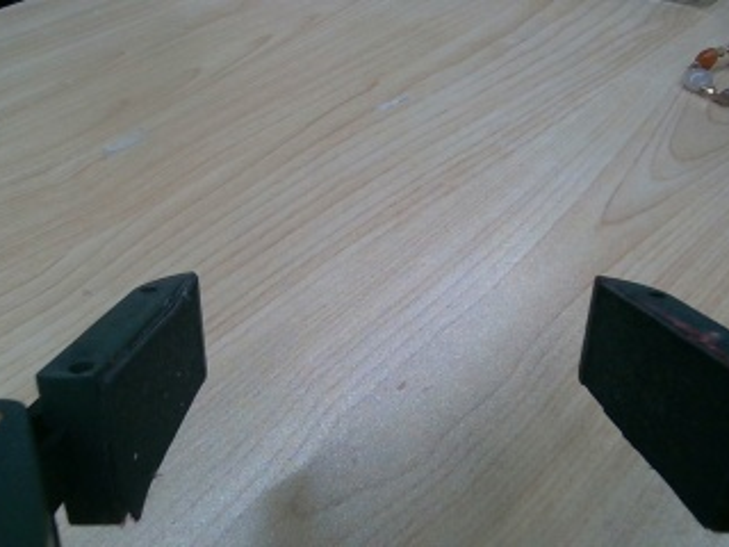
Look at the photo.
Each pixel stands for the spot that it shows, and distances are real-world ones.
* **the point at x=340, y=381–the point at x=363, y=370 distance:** 0.7 centimetres
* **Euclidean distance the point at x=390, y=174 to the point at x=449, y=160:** 2.4 centimetres
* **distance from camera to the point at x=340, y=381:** 13.3 centimetres
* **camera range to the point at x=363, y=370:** 13.5 centimetres
